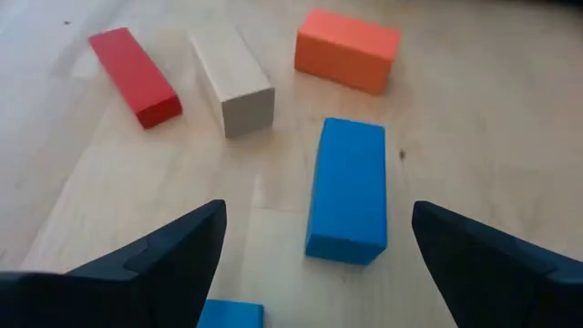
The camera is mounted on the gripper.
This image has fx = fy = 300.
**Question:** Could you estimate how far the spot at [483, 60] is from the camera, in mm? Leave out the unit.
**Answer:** 216

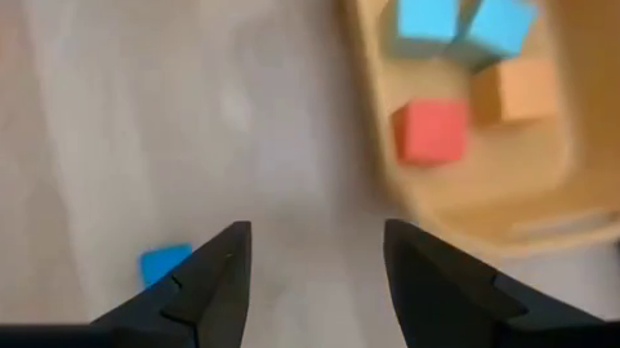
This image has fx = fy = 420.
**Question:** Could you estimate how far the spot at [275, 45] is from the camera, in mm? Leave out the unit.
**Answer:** 238

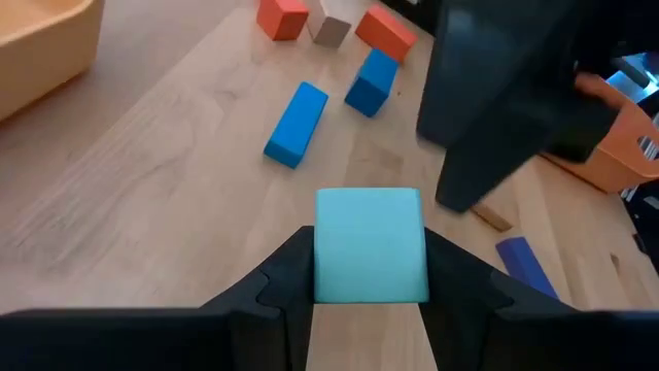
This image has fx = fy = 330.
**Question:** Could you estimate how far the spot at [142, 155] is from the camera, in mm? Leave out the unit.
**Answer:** 185

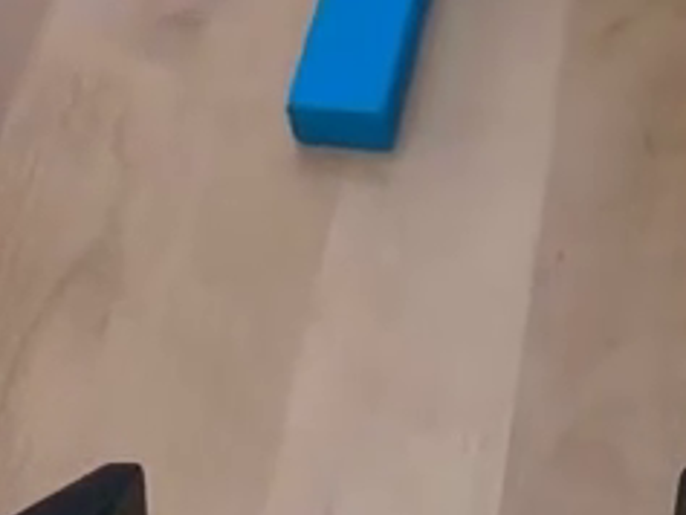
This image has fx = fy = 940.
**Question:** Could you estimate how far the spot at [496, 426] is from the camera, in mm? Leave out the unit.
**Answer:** 190

